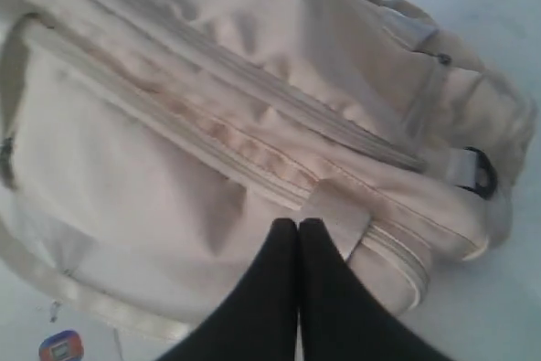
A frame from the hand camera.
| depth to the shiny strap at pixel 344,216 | 251 millimetres |
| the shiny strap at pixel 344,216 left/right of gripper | right |
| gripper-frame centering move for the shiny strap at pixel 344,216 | 28 millimetres right, 60 millimetres down |
